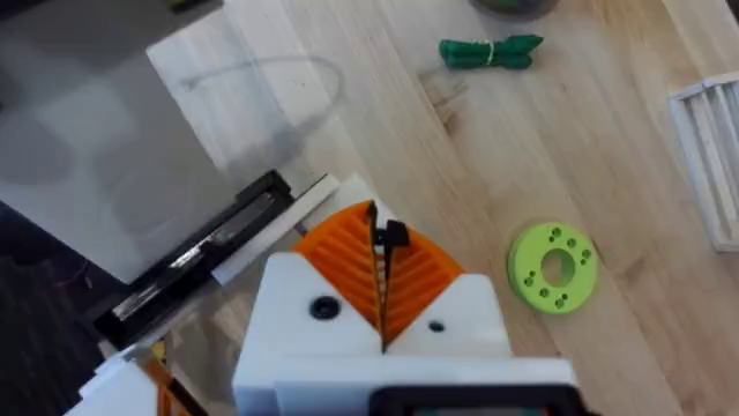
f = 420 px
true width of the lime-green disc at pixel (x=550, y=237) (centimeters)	9.0
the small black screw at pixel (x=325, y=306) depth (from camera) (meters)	0.140
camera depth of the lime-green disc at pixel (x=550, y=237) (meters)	0.415
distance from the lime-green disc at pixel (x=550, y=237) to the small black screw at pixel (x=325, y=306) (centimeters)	33.3
